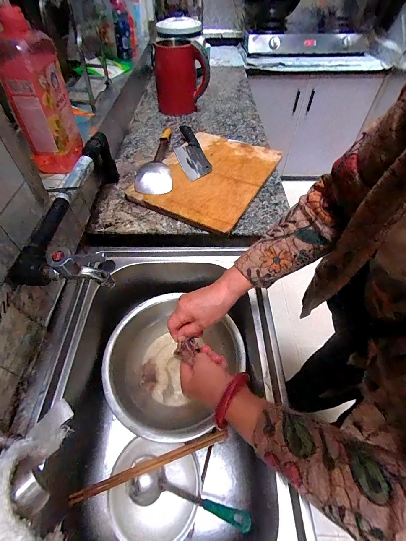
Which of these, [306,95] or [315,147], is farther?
[315,147]

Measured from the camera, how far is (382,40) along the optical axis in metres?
1.29

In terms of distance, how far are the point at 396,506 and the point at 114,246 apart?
1.758ft

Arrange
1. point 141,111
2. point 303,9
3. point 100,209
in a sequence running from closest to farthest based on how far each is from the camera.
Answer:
1. point 100,209
2. point 141,111
3. point 303,9

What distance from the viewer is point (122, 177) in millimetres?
698

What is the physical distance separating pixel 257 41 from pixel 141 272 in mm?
1564

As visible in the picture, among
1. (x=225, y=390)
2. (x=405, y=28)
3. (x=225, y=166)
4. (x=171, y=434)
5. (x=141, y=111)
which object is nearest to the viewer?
(x=225, y=390)

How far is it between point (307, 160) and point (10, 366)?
71.75 inches

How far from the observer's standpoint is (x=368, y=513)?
0.23 metres

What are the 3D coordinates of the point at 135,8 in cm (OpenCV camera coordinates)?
(-28.1, -109.2, 97.4)

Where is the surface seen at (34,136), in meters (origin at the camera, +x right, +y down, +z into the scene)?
(-0.301, -0.240, 0.432)

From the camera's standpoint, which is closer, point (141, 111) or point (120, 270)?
point (120, 270)

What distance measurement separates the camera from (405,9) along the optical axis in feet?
3.79

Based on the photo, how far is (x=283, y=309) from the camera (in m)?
1.20

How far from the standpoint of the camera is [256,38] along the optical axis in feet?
4.40

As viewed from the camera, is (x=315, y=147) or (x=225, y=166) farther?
(x=315, y=147)

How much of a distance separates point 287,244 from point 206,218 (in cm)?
24.6

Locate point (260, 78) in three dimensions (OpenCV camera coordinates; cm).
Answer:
(30.1, -101.5, 128.2)

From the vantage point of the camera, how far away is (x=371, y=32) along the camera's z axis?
4.360 ft

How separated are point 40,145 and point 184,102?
773mm

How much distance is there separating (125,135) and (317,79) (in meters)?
1.21

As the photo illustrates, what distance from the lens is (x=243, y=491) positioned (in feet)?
1.53

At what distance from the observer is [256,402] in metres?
0.33
